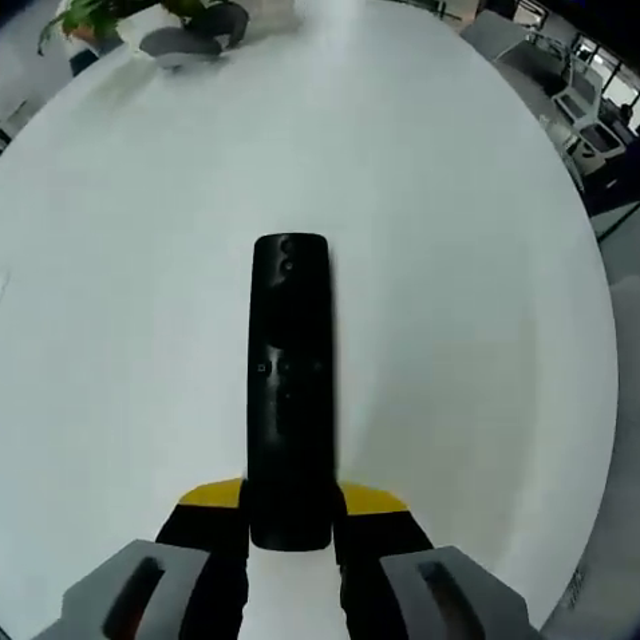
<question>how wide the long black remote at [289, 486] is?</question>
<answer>3.5cm</answer>
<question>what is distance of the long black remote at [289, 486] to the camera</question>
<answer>10.2cm, roughly.</answer>
